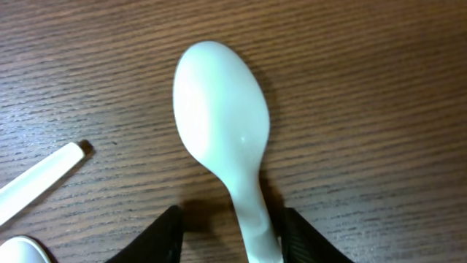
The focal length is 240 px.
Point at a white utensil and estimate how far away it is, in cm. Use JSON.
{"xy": [25, 188], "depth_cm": 9.5}
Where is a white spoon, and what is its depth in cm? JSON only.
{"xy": [220, 102], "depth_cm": 8.2}
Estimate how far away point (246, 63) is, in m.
0.096
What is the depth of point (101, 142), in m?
0.097
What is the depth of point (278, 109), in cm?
9.8
